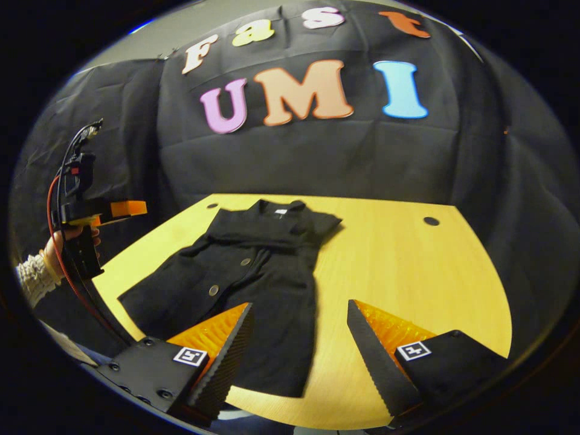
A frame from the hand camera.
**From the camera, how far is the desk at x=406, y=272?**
About 33.6 centimeters from the camera.

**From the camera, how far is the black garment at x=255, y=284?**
About 34.6 centimeters from the camera.

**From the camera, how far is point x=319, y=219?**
About 53.7 centimeters from the camera.

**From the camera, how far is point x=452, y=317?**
About 20.6 centimeters from the camera.

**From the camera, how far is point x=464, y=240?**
About 39.5 centimeters from the camera.

